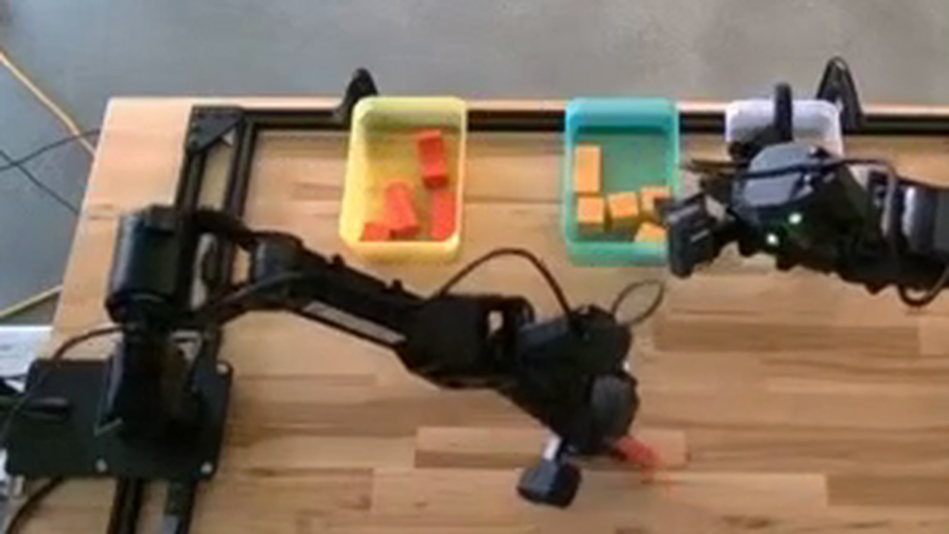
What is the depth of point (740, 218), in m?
0.857
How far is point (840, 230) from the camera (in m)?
0.762
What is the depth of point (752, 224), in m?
0.847
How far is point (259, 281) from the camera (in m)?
0.715
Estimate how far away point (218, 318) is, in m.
0.713
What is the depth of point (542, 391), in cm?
91.5
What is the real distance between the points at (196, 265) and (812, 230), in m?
0.454
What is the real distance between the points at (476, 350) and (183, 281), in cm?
24.2
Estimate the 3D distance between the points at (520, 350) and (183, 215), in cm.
29.2
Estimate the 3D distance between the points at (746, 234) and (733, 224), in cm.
1.4
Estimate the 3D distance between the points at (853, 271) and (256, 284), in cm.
45.4
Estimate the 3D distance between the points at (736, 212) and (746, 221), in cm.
1.3
